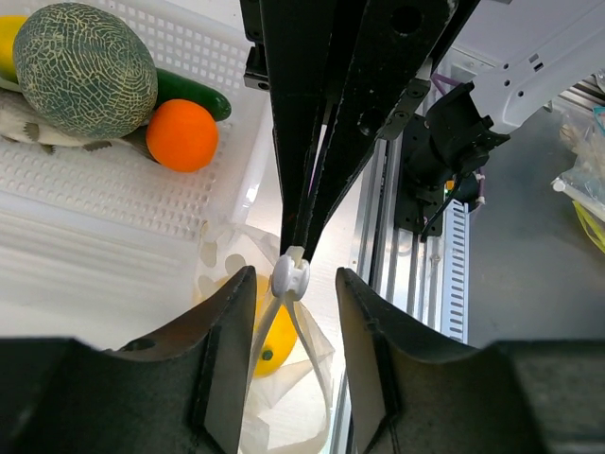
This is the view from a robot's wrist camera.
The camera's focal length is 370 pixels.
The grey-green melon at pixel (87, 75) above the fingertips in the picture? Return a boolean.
True.
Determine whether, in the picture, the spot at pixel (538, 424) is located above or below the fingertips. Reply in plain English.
The spot at pixel (538, 424) appears below the fingertips in the picture.
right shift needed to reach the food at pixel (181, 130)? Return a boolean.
false
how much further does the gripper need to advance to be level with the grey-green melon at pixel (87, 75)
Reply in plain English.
Close to 21.7cm.
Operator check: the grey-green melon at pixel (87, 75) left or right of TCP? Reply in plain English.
Left.
